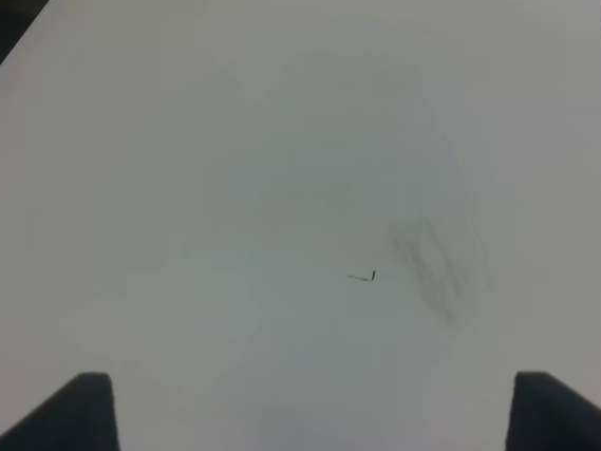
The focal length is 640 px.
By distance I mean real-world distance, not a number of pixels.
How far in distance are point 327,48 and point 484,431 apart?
32.6 centimetres

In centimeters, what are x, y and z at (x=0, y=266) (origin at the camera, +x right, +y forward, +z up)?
(-19.2, 41.4, -2.6)

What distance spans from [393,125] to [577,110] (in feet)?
0.503

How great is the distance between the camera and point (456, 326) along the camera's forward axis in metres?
0.413

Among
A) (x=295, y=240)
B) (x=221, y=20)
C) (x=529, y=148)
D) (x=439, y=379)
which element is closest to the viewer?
(x=439, y=379)

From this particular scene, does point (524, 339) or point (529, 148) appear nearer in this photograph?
point (524, 339)

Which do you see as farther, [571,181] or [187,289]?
[571,181]

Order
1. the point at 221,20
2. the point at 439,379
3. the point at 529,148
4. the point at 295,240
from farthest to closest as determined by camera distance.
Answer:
the point at 221,20 > the point at 529,148 > the point at 295,240 > the point at 439,379

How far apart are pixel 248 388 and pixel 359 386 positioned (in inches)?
2.65

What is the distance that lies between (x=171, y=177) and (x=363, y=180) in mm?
139

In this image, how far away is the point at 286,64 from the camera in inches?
20.77

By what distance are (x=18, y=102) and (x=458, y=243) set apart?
342 millimetres

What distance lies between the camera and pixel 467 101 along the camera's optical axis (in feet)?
1.697

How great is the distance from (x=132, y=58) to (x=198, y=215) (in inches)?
6.36

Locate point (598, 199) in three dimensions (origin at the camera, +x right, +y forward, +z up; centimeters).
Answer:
(21.8, 47.4, 1.9)

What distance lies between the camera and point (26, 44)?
52.2cm

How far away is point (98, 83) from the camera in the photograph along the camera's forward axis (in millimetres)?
505

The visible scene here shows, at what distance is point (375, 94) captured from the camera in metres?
0.515

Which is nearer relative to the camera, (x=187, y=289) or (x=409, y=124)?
(x=187, y=289)

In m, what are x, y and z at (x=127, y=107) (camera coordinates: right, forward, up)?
(-0.132, 0.494, 0.090)

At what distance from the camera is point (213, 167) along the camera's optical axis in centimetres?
46.9

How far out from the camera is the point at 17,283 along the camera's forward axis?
1.341 feet

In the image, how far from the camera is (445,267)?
43.6cm
